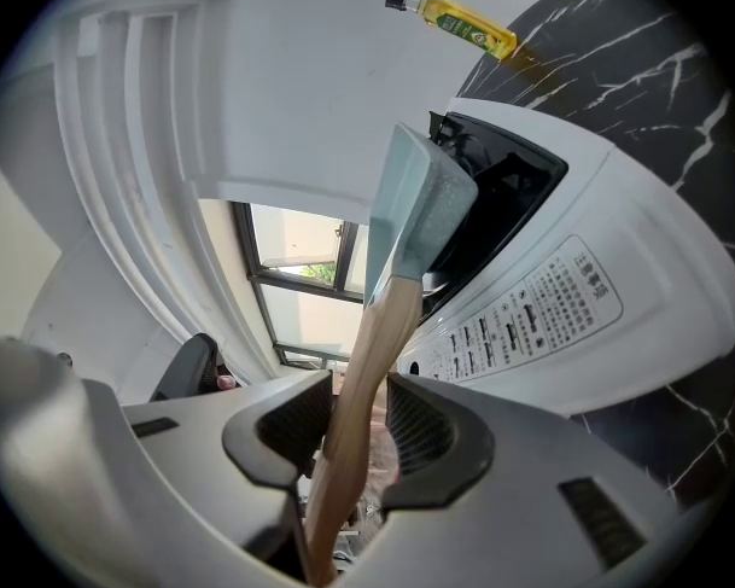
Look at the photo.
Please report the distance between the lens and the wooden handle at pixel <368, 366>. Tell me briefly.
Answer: The camera is separated from the wooden handle at pixel <368, 366> by 10.2 centimeters.
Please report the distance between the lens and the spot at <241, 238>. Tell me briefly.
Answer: The camera is separated from the spot at <241, 238> by 131.8 centimeters.
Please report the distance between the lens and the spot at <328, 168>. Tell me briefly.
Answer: The camera is separated from the spot at <328, 168> by 73.4 centimeters.
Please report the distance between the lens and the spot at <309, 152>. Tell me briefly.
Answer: The camera is separated from the spot at <309, 152> by 67.3 centimeters.
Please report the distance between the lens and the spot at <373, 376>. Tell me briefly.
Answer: The camera is separated from the spot at <373, 376> by 10.3 centimeters.
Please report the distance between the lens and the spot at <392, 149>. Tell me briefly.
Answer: The camera is separated from the spot at <392, 149> by 16.6 centimeters.
